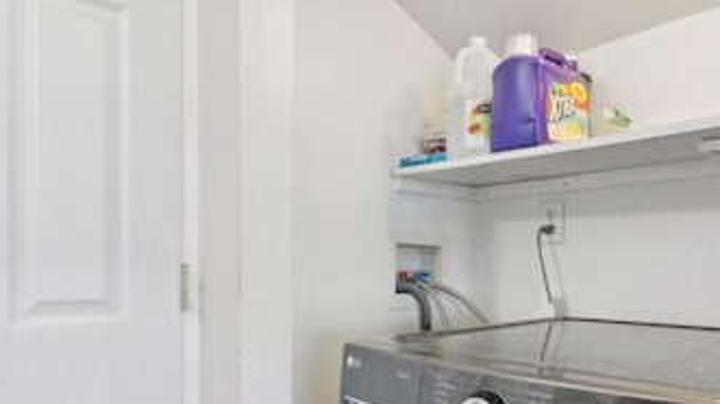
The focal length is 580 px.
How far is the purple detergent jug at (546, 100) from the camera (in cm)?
130.1
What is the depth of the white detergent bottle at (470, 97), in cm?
144.8
